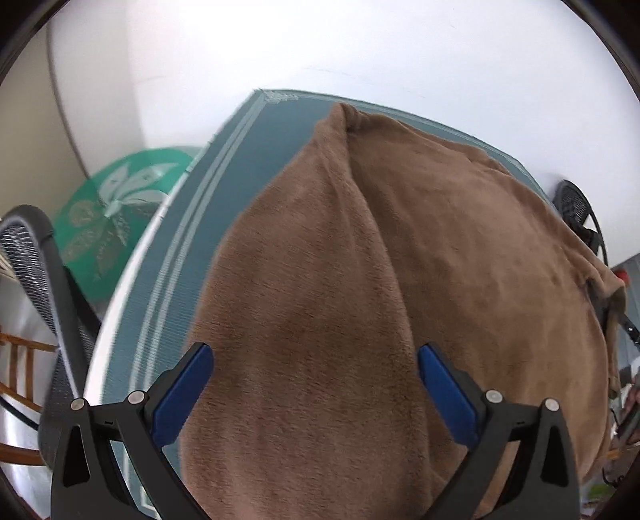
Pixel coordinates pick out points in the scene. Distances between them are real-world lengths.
How far is the point at [493, 296] away from the point at [191, 350]?
They're about 22.6 cm apart.
What is the depth value of the point at [405, 217]?
About 21.4 cm from the camera.
If you stretched a string from the point at [499, 226] straight to the point at [405, 217], how long would it be?
My estimate is 14.5 cm.
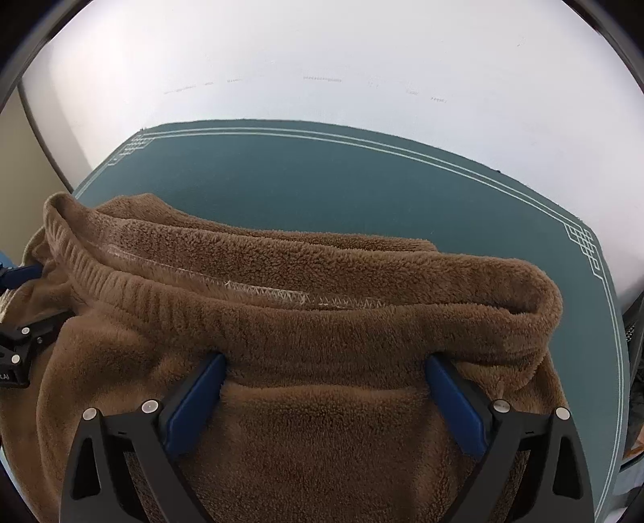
How far is the point at [377, 183] away from the point at [393, 267]?
They're about 17.0 cm apart.
What is the depth value of the point at [484, 364]?
About 9.6 cm from the camera.
If you stretched a string from the point at [323, 379] straight to the point at [355, 445], how long would it be?
My estimate is 3.5 cm.
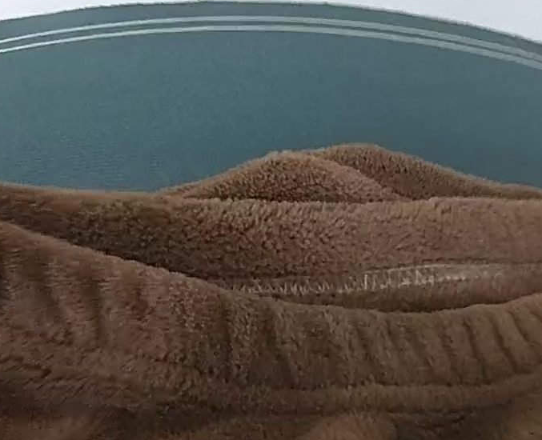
How far is the point at [90, 86] away from the point at [362, 55]?
They're about 15.4 cm apart.
What is the depth value of the point at [423, 312]?
About 12.2 cm from the camera.
If you stretched a string from the point at [339, 56] straight to the point at [318, 25], how long would it be?
My estimate is 3.7 cm.
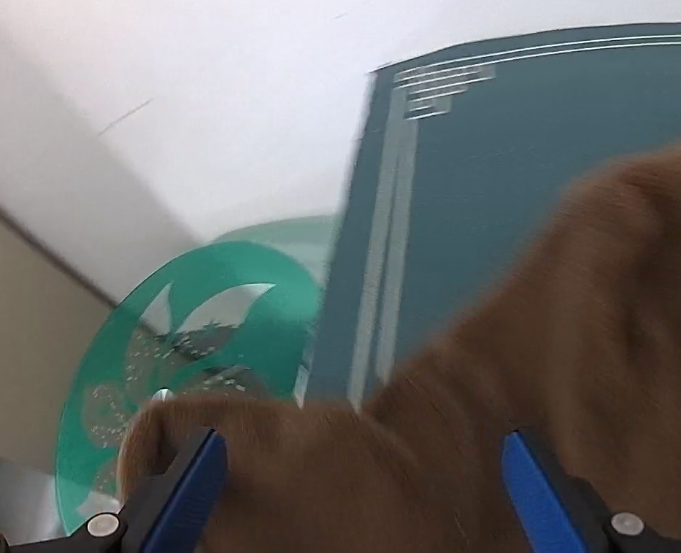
How far is the point at [345, 334] away from the point at [559, 301]?
They're about 9.3 cm apart.
What is the depth value of the point at [217, 379]?
About 43.3 cm from the camera.
If you stretched a string from the point at [415, 66] straight to the point at [311, 3], how long would it be?
My estimate is 11.2 cm.
